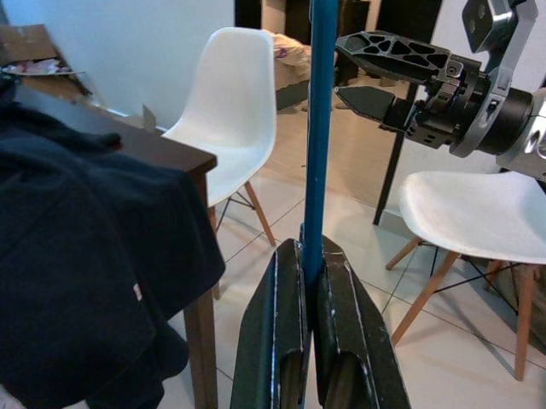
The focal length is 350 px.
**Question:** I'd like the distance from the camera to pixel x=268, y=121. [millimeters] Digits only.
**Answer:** 1062

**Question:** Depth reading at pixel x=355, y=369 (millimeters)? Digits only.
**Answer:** 65

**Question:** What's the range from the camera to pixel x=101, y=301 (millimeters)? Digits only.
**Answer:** 297

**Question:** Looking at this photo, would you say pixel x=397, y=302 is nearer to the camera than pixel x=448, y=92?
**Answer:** no

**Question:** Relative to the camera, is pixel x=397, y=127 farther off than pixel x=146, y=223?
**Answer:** no

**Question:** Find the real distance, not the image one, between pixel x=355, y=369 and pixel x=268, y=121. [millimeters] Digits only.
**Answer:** 1037

